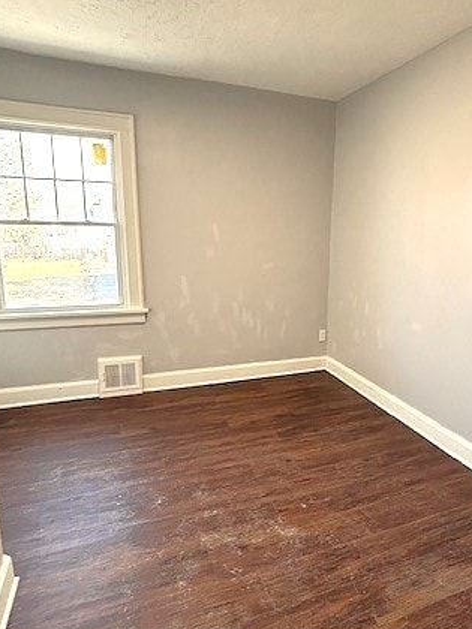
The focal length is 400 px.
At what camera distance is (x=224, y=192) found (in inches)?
133

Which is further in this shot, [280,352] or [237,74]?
[280,352]

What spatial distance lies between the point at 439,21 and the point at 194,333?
108 inches

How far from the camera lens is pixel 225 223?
3425 mm

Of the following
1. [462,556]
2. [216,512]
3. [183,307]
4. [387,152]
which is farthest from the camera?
[183,307]

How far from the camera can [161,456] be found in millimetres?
2520

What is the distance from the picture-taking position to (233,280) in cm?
354

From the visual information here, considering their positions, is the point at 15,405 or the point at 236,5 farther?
the point at 15,405

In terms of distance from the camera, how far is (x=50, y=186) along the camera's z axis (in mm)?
3102

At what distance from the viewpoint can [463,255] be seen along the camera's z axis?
227 centimetres

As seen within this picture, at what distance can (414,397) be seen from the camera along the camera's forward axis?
2.75m

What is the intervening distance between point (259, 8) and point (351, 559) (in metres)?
2.72

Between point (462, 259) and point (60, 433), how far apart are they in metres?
2.85

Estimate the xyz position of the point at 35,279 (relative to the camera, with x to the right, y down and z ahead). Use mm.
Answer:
(-1526, -274, 3213)

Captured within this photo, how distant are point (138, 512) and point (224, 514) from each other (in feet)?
1.39

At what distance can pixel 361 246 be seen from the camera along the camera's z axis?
10.7 feet

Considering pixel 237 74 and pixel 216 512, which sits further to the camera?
pixel 237 74

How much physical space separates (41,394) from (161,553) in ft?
6.52

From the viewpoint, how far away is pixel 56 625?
1476 mm

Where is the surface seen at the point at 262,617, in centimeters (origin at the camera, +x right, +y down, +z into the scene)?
(10, 110, 145)

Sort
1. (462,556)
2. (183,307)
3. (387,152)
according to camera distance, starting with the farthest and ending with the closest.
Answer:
(183,307), (387,152), (462,556)

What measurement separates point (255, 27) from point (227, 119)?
1.00 m

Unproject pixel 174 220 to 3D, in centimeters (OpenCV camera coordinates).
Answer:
(-49, -77, 333)
